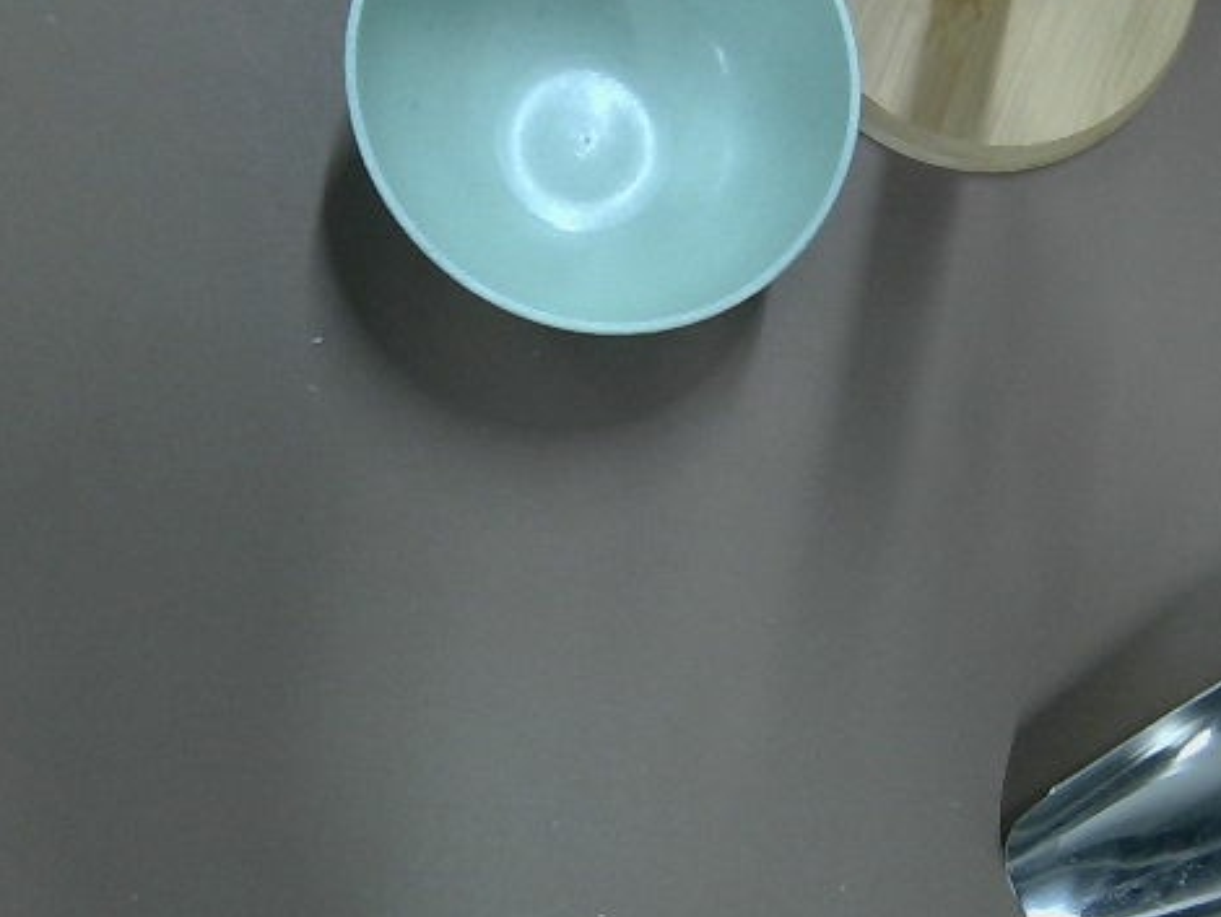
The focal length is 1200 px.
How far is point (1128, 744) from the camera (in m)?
0.371
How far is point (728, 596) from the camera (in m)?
0.367
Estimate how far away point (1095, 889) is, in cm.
37.2
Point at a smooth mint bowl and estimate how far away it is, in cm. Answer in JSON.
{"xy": [601, 58], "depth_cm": 36.2}
